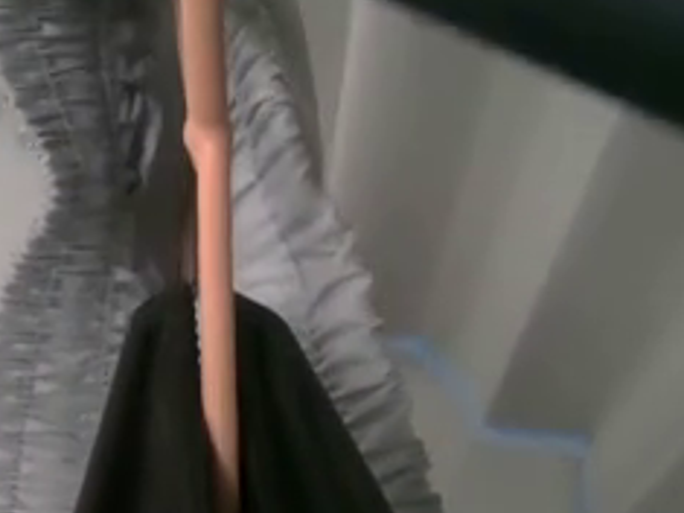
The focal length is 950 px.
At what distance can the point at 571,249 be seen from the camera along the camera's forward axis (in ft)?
3.135

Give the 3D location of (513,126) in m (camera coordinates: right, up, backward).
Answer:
(0.155, 0.121, -0.968)

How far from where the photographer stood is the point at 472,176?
3.418ft

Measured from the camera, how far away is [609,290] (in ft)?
3.264

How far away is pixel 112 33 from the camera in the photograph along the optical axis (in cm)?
20.3

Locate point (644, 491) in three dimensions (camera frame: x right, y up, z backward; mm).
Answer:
(328, -262, -1123)

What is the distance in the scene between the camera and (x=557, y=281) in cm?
99.3

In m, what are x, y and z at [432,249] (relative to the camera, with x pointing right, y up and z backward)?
(0.098, 0.007, -1.146)

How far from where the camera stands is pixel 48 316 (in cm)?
20.3

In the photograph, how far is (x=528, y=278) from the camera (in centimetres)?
102.8

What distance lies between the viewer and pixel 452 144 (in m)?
1.015

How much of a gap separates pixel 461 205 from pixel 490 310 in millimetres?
132

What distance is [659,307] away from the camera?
39.48 inches
